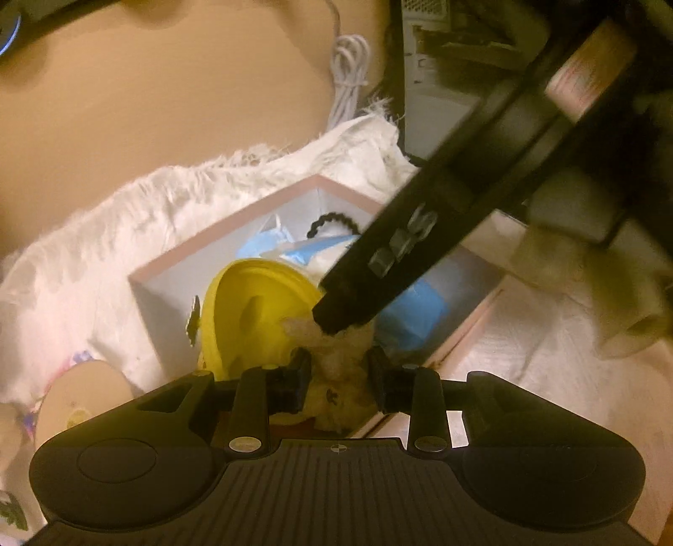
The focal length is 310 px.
> How far from the camera would you say the spot at pixel (x=298, y=87) is?
28.5 cm
> Checking: how far is the spot at pixel (x=412, y=140) from my camera right now?
38.0 cm
> As seen in the photo, which lies farther from the camera: the spot at pixel (x=149, y=386) or the spot at pixel (x=273, y=148)?
The spot at pixel (x=273, y=148)
